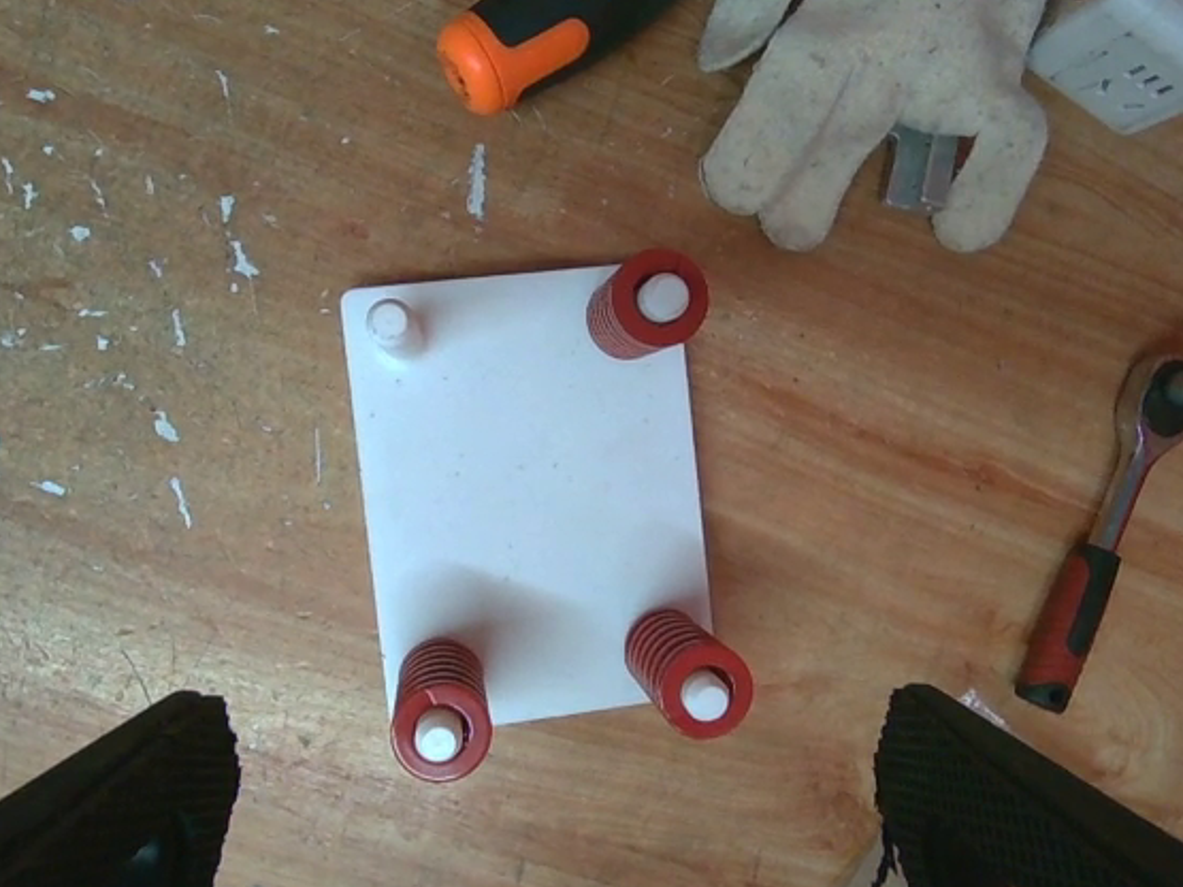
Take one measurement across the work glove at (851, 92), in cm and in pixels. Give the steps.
True span: about 10.0 cm
Edge pixels: (744, 92), (1026, 92)
Span in the image = 1026 - 744 = 282 px
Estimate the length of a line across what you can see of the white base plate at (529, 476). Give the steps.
True span: about 15.8 cm
Edge pixels: (507, 275), (553, 714)
Span in the image = sqrt((553 - 507)^2 + (714 - 275)^2) = 441 px
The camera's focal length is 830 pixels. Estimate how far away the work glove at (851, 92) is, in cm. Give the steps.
Distance = focal length * true span / span in the image = 830 * 10.0 / 282 = 29.4 cm
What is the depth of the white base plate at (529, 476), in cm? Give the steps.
Distance = focal length * true span / span in the image = 830 * 15.8 / 441 = 29.7 cm
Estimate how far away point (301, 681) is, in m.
0.303
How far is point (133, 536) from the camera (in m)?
0.296
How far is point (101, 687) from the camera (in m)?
0.296
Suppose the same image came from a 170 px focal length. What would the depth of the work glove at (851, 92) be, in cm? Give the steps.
Distance = focal length * true span / span in the image = 170 * 10.0 / 282 = 6.0 cm
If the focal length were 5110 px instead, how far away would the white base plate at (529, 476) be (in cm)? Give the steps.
Distance = focal length * true span / span in the image = 5110 * 15.8 / 441 = 183.1 cm
